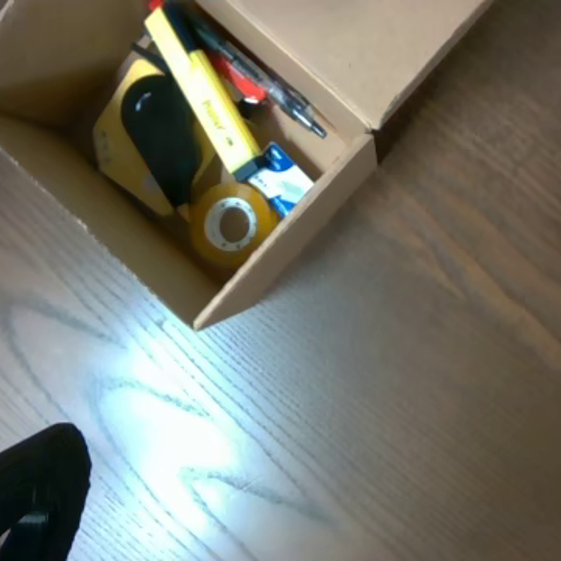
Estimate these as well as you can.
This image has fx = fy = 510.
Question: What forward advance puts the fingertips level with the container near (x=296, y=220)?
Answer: I'd say 16.3 centimeters.

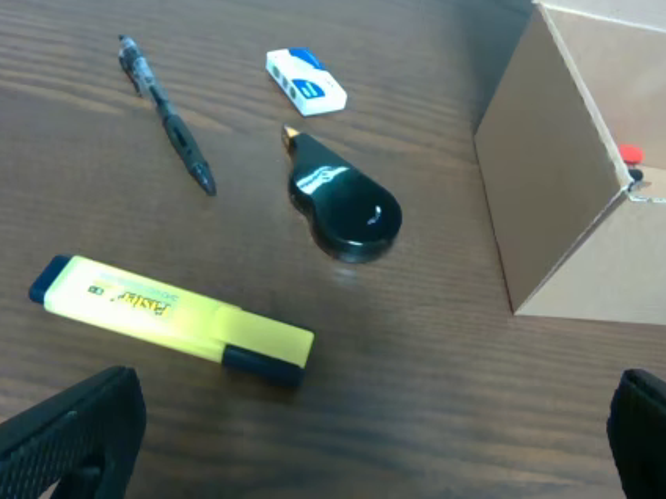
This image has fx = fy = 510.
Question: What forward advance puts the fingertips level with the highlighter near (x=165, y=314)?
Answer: I'd say 9.8 centimeters.

